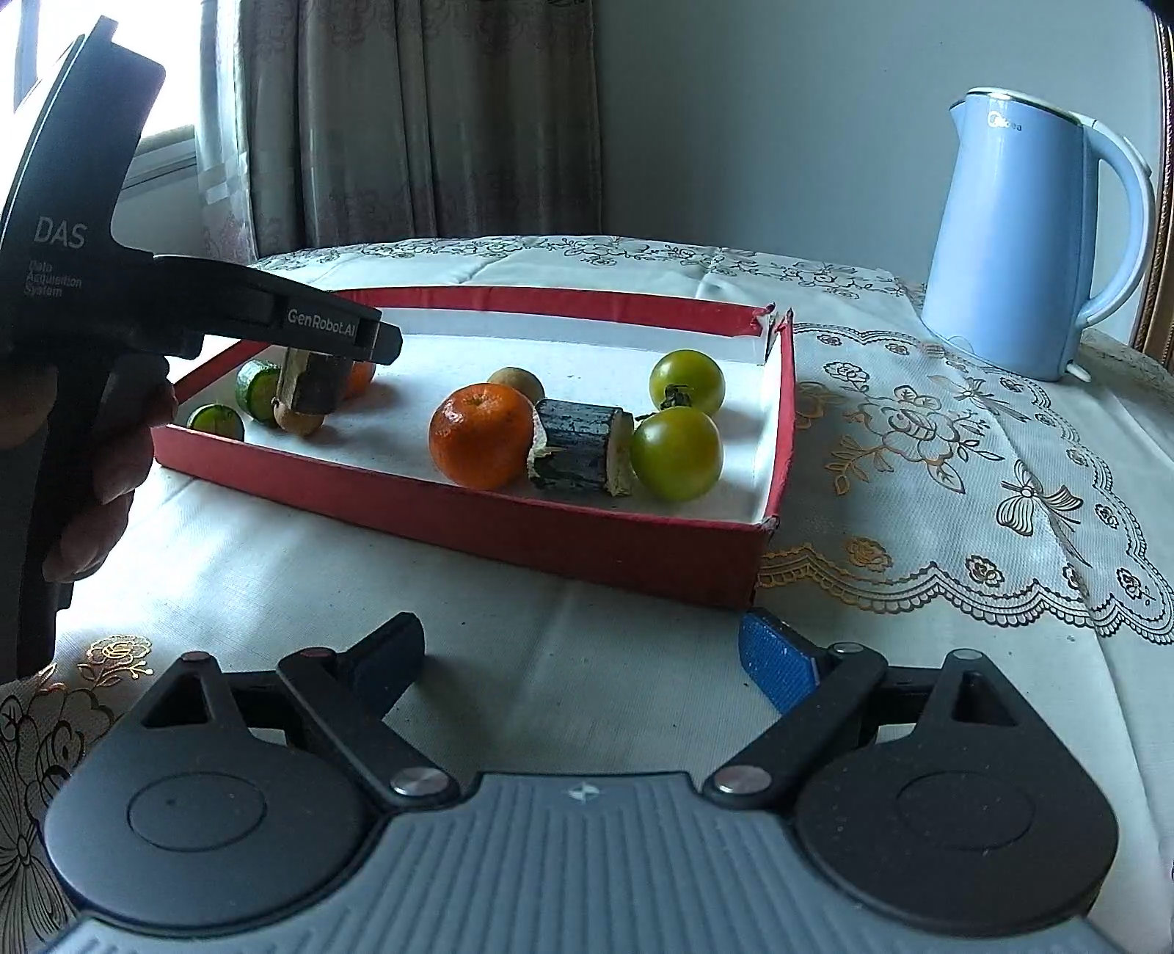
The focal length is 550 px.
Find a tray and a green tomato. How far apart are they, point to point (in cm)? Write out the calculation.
Tray: at (593, 346), depth ≈ 32.2 cm
Green tomato: at (679, 442), depth ≈ 19.2 cm
Gap in the image plane ≈ 7.5 cm
Depth gap = 32.2 − 19.2 = 13.0 cm
Straight-line distance = √(gap in the image plane² + depth gap²) = √(7.5² + 13.0²) = 15.0 cm
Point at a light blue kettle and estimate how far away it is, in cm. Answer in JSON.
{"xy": [1009, 289], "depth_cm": 30.8}
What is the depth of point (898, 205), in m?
0.85
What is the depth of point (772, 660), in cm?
11.6
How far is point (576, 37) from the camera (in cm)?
99.3
